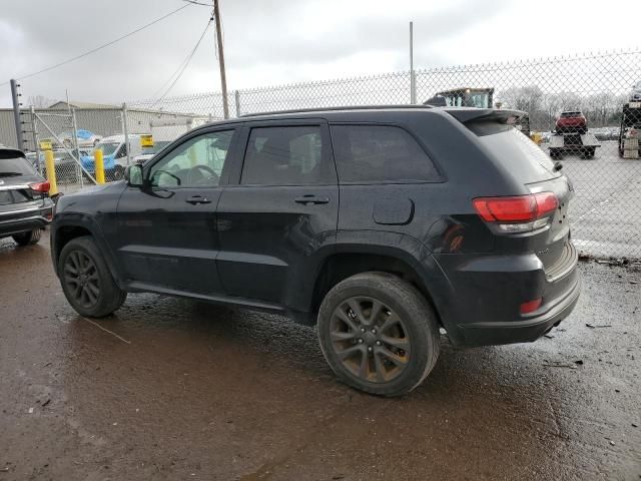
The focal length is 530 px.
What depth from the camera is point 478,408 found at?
10.5 ft

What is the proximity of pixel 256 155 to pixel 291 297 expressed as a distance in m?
1.07

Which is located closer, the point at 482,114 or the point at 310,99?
the point at 482,114

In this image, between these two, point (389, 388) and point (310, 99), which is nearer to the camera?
point (389, 388)

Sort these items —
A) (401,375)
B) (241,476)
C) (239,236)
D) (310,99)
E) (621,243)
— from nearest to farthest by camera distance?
(241,476)
(401,375)
(239,236)
(621,243)
(310,99)

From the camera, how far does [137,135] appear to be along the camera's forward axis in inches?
805

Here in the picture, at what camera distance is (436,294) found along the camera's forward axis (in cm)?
309

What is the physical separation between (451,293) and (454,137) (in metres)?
0.91

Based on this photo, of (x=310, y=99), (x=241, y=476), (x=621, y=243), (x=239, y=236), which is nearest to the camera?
(x=241, y=476)

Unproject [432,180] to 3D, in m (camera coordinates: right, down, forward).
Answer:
(0.65, -0.35, 3.08)

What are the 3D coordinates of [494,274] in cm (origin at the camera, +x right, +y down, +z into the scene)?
(96, 19, 291)

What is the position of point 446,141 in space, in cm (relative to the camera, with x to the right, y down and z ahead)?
(74, -58, 310)

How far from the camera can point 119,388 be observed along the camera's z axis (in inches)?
141

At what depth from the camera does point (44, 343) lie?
446 centimetres

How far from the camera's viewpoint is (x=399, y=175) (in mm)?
3199

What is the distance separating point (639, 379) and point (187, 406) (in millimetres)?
2948

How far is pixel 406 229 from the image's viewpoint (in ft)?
10.2

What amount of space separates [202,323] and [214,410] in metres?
1.61

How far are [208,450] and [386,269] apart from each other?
151 cm

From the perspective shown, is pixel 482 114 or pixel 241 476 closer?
pixel 241 476

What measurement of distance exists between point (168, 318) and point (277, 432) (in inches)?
90.9

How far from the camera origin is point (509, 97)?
314 inches

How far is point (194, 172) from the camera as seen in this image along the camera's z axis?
13.8 ft
